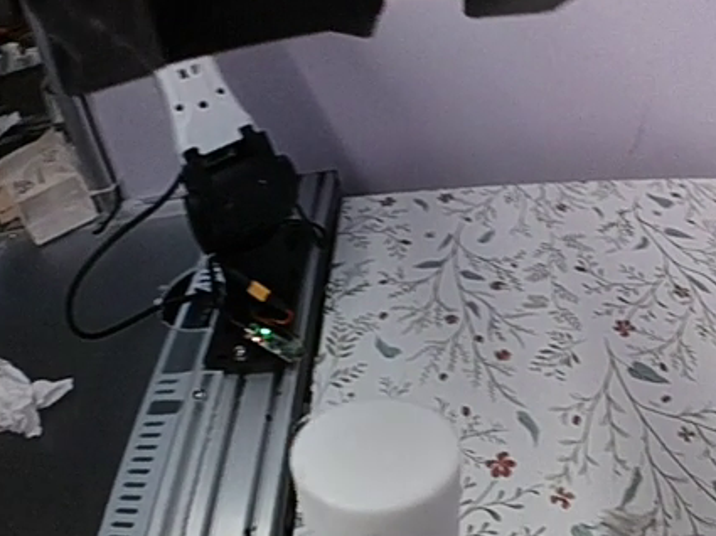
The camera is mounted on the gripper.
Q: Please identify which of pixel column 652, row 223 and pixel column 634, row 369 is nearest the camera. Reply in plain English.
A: The nearer one is pixel column 634, row 369.
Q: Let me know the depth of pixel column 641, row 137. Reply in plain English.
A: 24.8 inches.
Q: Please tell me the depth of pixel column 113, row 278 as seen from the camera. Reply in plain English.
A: It's 23.1 inches away.
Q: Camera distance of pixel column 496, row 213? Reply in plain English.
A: That's 22.5 inches.
